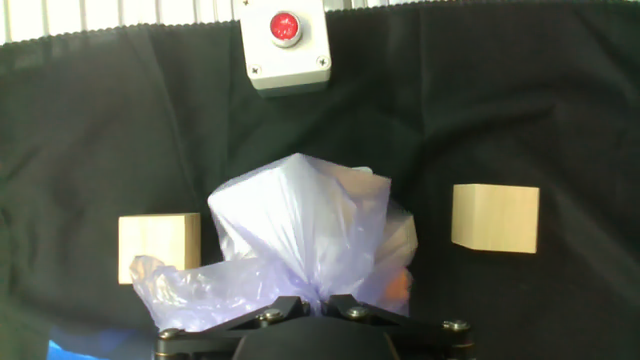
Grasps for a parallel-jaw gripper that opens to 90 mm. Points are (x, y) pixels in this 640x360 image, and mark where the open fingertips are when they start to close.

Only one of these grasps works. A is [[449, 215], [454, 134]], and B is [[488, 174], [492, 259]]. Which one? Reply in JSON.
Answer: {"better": "B", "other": "slips"}

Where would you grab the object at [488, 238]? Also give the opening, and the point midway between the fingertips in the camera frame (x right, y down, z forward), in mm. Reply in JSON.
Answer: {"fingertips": [[482, 254], [499, 179]], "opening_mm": 76, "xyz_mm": [165, 40, 445]}

